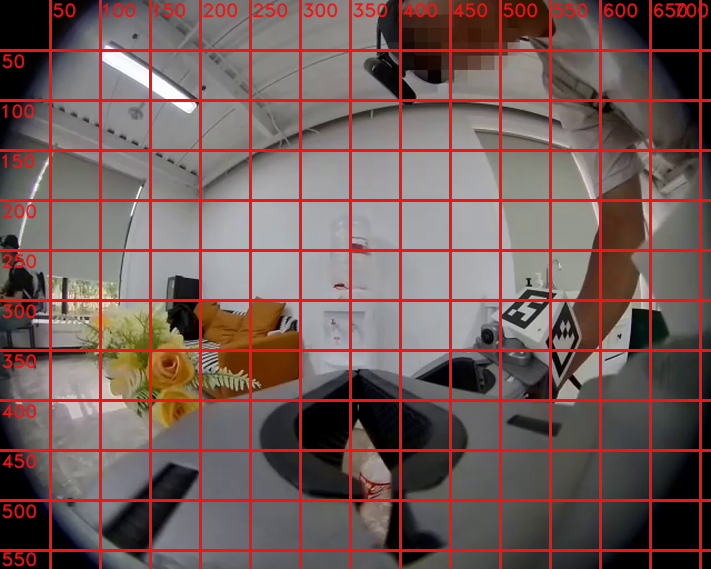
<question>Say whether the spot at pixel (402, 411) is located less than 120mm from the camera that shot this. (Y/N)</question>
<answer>Y</answer>
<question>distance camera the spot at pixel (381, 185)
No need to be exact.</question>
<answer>approx. 1282mm</answer>
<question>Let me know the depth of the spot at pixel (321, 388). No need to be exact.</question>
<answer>approx. 82mm</answer>
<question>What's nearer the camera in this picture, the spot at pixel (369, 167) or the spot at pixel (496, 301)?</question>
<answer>the spot at pixel (496, 301)</answer>
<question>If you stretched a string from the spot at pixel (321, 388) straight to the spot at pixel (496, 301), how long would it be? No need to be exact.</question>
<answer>approx. 1130mm</answer>
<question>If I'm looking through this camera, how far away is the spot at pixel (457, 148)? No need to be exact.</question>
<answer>approx. 1111mm</answer>
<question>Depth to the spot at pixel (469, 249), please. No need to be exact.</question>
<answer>approx. 1044mm</answer>
